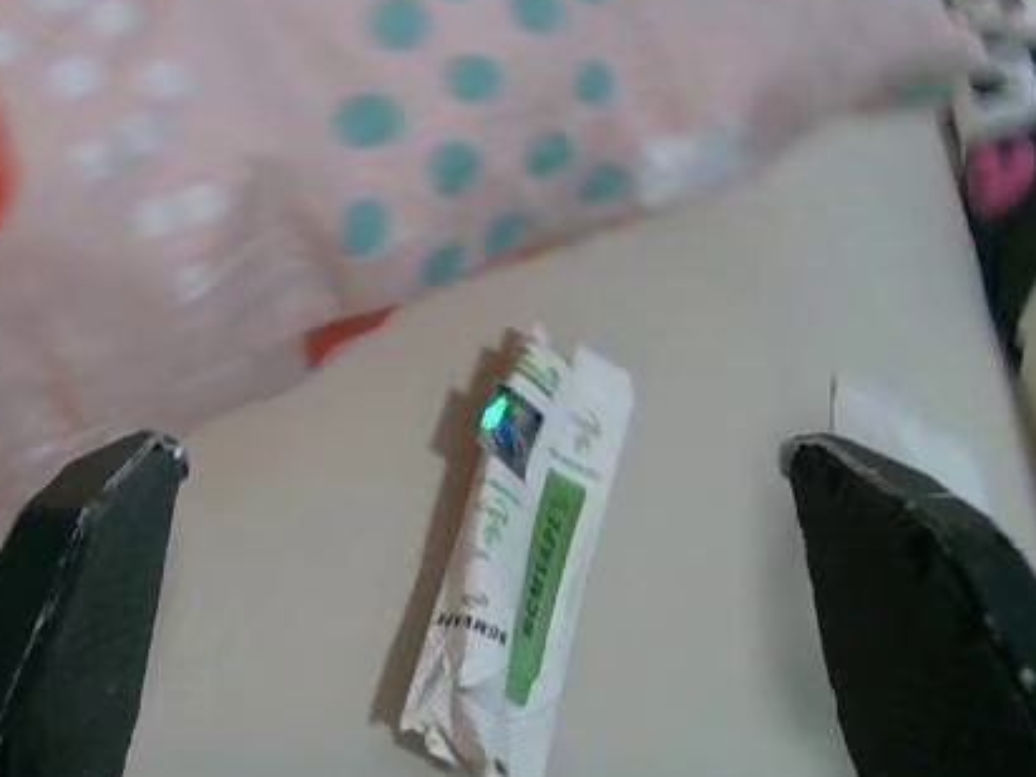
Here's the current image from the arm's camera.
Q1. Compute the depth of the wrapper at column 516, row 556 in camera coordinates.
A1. Looks like 34 centimetres.

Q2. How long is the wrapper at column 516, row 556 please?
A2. Roughly 16 centimetres at its longest.

